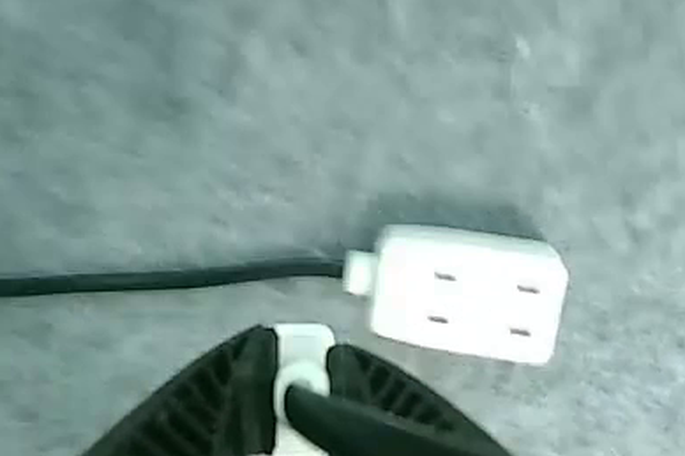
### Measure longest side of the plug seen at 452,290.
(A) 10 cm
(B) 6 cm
(B) 6 cm

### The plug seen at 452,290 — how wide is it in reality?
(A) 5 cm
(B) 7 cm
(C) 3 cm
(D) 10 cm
(C) 3 cm

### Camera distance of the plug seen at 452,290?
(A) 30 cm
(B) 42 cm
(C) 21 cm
(C) 21 cm

